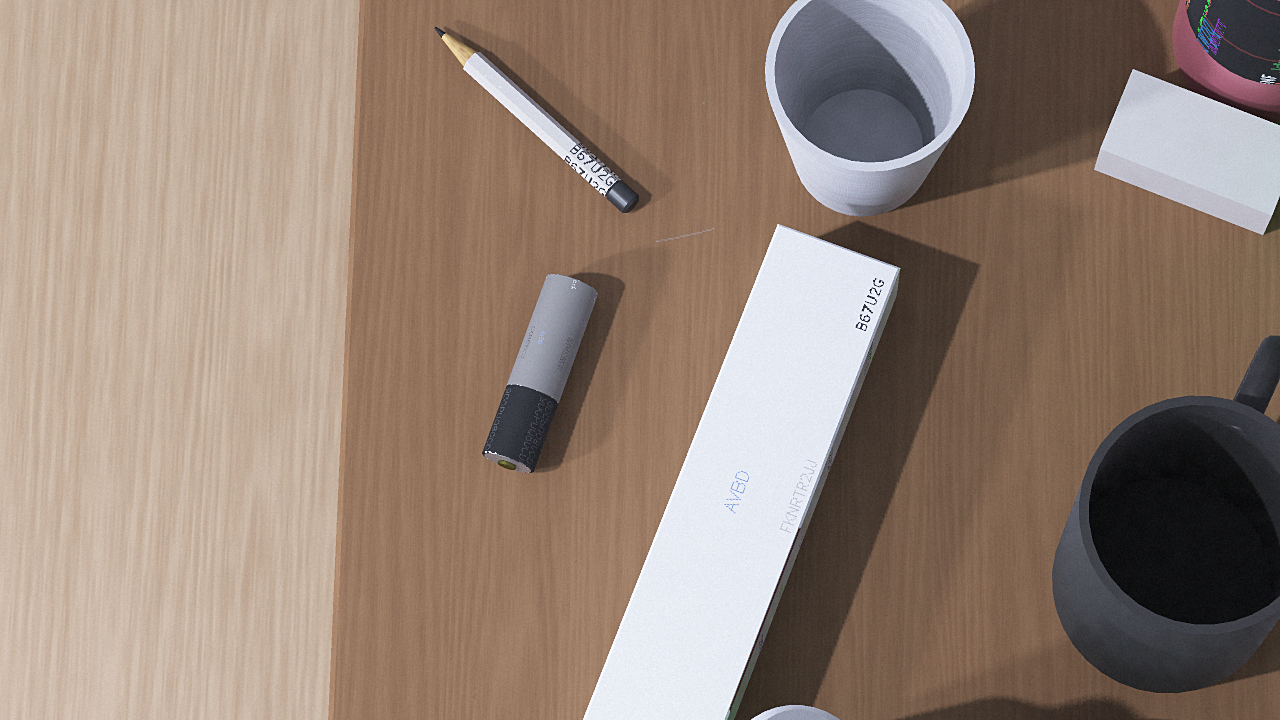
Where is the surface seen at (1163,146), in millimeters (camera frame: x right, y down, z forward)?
(174, -71, 1281)

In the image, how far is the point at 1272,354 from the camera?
3.923 ft

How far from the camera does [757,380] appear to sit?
1.25 m

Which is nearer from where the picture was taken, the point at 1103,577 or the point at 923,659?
the point at 1103,577

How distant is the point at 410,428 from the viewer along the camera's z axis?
50.64 inches

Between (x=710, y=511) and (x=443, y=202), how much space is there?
0.496ft

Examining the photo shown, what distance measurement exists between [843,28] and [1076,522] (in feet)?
0.63

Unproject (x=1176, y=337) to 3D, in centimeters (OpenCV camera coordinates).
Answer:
(18.0, -0.8, 128.8)

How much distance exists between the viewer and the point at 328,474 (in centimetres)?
214.1

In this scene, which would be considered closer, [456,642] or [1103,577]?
[1103,577]

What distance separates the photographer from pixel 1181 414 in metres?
1.19

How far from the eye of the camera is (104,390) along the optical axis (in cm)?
215.6

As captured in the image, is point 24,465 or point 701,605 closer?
point 701,605

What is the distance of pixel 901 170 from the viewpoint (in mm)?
1226

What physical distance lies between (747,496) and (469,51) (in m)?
0.19

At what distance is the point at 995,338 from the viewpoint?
1.29 metres
